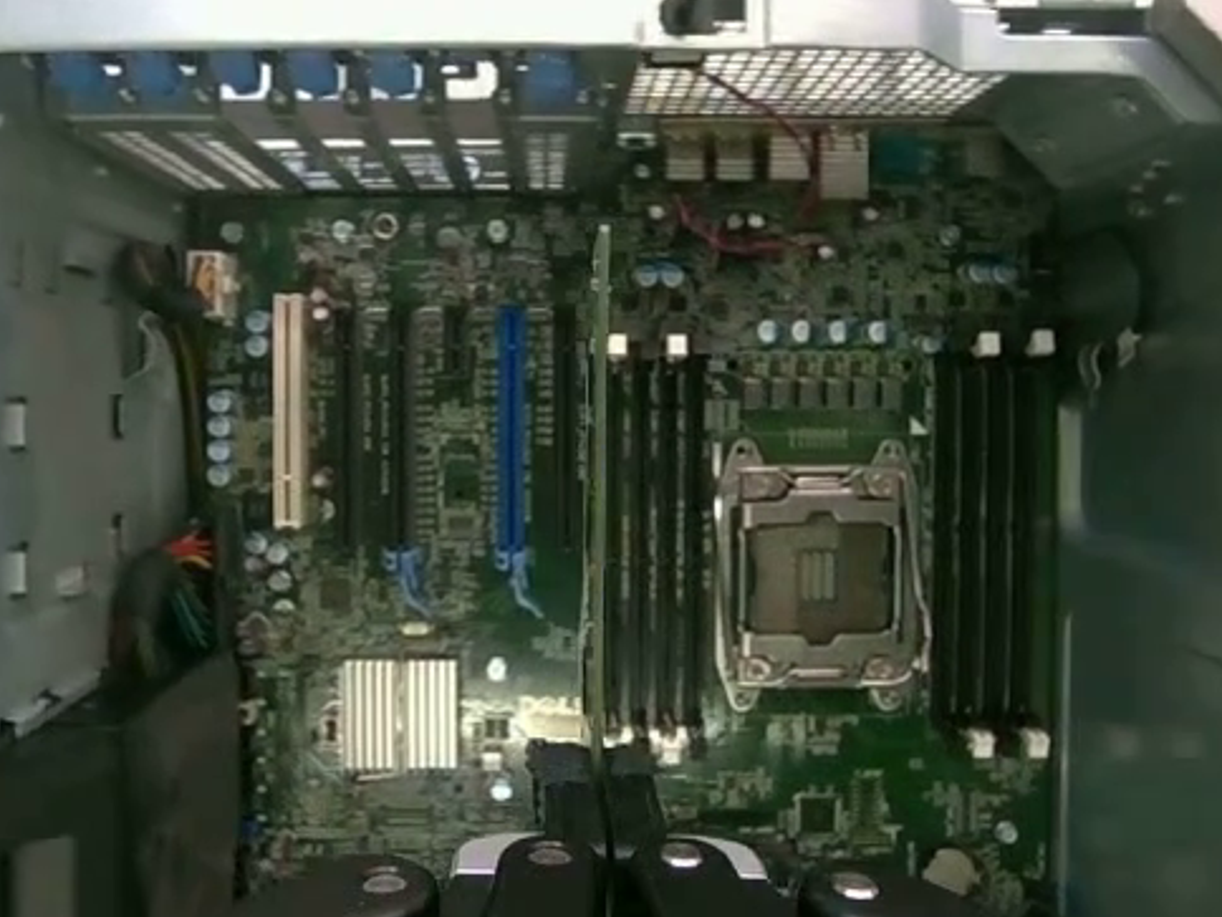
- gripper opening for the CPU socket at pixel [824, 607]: 7.7 centimetres.
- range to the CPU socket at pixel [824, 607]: 37.6 centimetres.
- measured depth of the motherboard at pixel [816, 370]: 37.7 centimetres.
